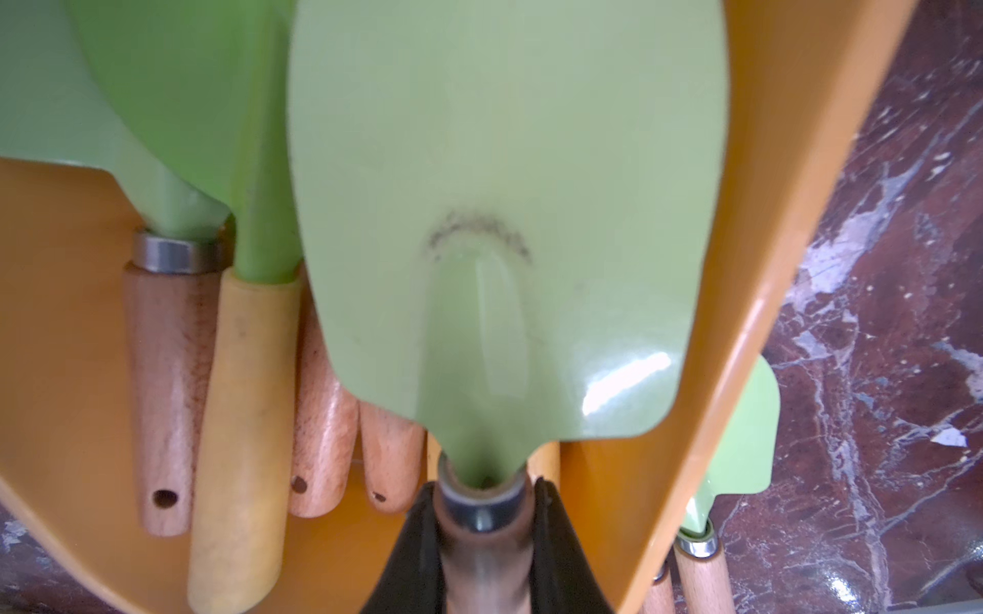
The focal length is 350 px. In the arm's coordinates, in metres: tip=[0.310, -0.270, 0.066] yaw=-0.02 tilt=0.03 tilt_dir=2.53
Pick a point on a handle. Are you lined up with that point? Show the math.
Handle: pixel (247, 427)
Going straight down, the gripper lands at: (490, 500)
Offset right in the picture ~ -0.063 m
Offset up in the picture ~ 0.021 m
Picture right, in the arm's axes = (cos(yaw), sin(yaw)) = (cos(-0.02), sin(-0.02)) = (1.000, -0.020)
Picture up, in the arm's axes = (-sin(yaw), cos(yaw)) = (0.020, 1.000)
Move = offset right * picture right + offset up * picture up = -0.063 * (1.000, -0.020) + 0.021 * (0.020, 1.000) = (-0.063, 0.022) m
Goal = tip + move = (0.310, -0.270) + (-0.063, 0.022) = (0.247, -0.248) m
Distance to move = sqrt((-0.063)**2 + 0.022**2) = 0.067 m
Lined up (within 0.02 m)? 0.067 >= 0.02, so no
